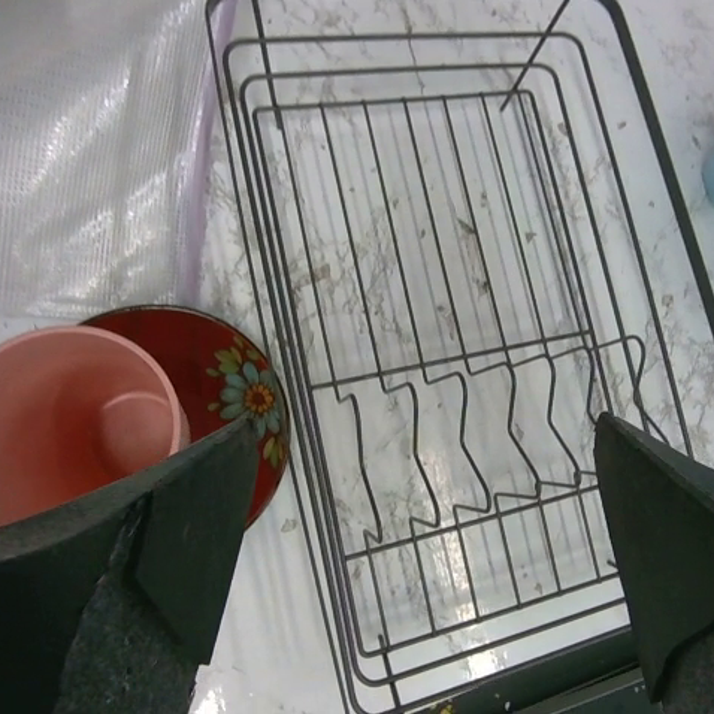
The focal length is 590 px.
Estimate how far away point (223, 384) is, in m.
0.372
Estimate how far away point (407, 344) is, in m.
0.415
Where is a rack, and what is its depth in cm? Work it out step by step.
Position in the image: (444, 215)
Endpoints: (433, 34), (561, 653)
Size in the image = sqrt((561 - 433)^2 + (653 - 34)^2) = 632 px
True size ≈ 47.5 cm
Depth = focal length * true size / size in the image = 590 * 47.5 / 632 = 44.3 cm
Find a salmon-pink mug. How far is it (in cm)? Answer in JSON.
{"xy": [61, 411], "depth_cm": 30.7}
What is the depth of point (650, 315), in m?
0.470
